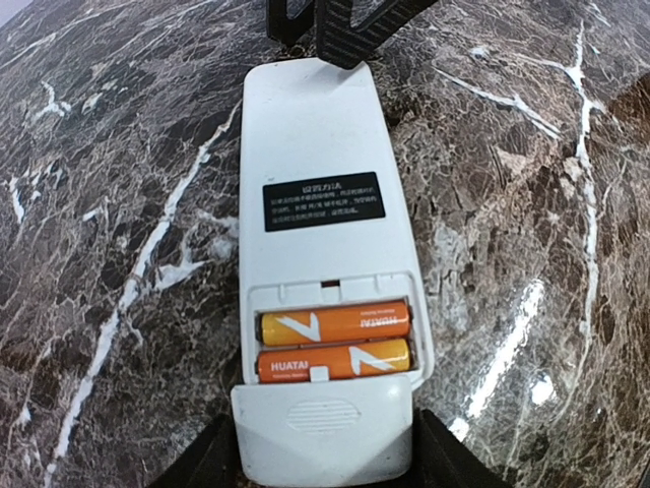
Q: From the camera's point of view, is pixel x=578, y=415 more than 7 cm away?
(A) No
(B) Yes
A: (B) Yes
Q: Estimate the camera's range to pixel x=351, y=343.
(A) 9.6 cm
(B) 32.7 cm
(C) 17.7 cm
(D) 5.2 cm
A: (A) 9.6 cm
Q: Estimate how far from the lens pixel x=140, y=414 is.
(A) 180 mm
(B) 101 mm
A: (B) 101 mm
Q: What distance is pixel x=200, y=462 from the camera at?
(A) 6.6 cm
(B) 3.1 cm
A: (A) 6.6 cm
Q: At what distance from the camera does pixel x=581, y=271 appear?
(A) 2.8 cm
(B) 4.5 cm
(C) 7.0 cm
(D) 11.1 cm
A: (D) 11.1 cm
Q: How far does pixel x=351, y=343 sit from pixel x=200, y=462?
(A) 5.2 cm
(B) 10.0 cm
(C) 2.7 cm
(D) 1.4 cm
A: (A) 5.2 cm
